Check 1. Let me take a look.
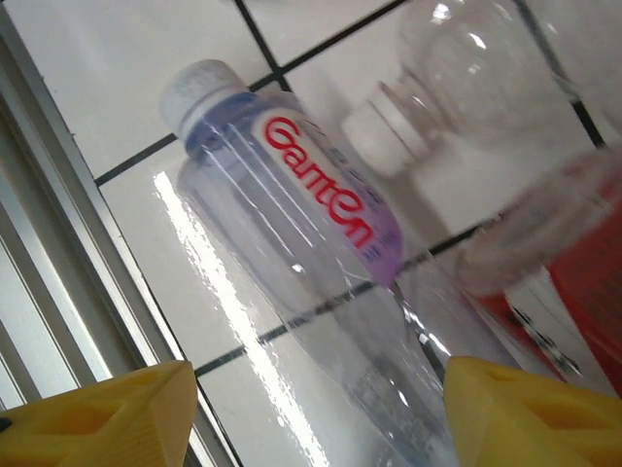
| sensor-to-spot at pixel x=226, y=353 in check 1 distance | 17.4 cm |
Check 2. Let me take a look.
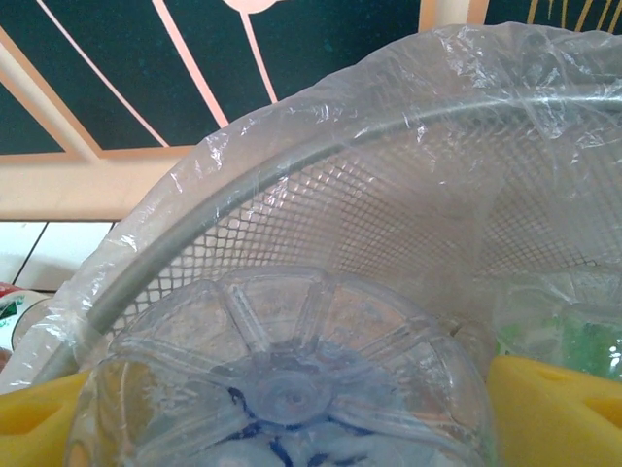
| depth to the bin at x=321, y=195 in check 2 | 12.0 cm |
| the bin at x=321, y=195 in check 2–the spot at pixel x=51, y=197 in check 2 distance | 48.0 cm |
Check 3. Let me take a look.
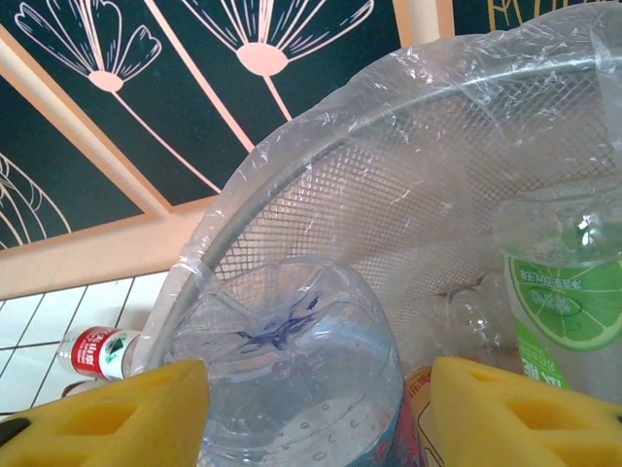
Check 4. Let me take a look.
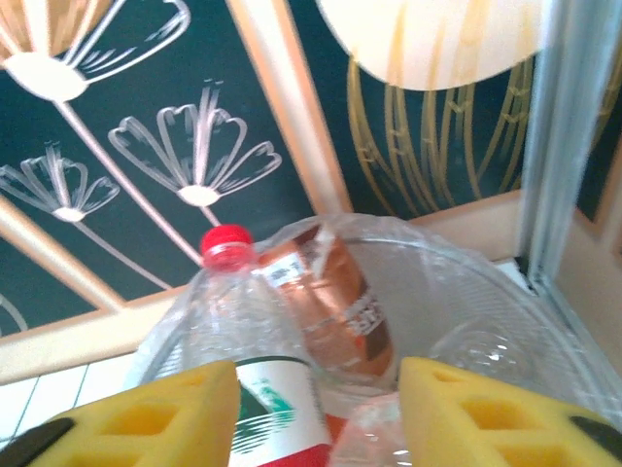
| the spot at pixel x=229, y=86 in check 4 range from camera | 34.8 cm |
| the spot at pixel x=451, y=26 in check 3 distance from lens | 30.5 cm |
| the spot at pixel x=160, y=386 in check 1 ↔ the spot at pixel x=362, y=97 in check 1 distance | 13.5 cm |
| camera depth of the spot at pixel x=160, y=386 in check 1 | 7.6 cm |
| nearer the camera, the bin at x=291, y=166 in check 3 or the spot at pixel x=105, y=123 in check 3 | the bin at x=291, y=166 in check 3 |
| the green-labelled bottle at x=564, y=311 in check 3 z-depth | 16.6 cm |
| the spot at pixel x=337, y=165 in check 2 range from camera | 11.3 cm |
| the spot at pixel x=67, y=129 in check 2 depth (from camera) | 37.2 cm |
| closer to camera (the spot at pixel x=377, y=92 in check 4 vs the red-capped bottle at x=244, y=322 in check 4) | the red-capped bottle at x=244, y=322 in check 4 |
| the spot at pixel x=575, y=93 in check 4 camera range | 35.3 cm |
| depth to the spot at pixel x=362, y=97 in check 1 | 16.3 cm |
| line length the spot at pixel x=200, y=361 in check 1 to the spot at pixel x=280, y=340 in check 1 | 3.9 cm |
